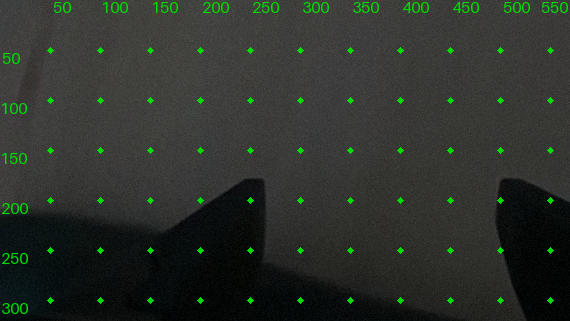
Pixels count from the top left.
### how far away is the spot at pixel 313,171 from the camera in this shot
The spot at pixel 313,171 sits about 17.4cm away.

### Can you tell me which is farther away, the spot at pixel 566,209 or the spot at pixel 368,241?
The spot at pixel 368,241 lies farther out.

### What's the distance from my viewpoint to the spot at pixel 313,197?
The camera is 17.5cm from the spot at pixel 313,197.

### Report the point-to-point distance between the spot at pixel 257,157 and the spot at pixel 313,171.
1.9cm or so.

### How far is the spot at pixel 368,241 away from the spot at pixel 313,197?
Around 2.2cm.

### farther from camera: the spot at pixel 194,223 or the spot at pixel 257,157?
The spot at pixel 257,157 is farther.

